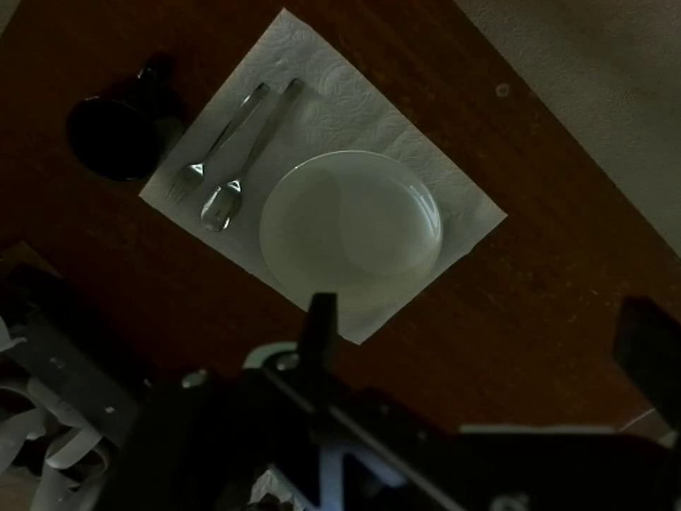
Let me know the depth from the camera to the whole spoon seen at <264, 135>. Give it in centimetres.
The whole spoon seen at <264, 135> sits about 58.4 centimetres away.
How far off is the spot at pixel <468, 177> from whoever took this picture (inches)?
Somewhere near 23.9 inches.
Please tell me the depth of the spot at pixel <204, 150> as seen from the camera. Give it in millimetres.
595 millimetres.
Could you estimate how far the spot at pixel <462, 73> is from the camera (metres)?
Looks like 0.549 metres.
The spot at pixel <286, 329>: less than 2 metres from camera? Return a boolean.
true
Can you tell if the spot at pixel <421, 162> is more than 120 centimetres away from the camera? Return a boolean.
false
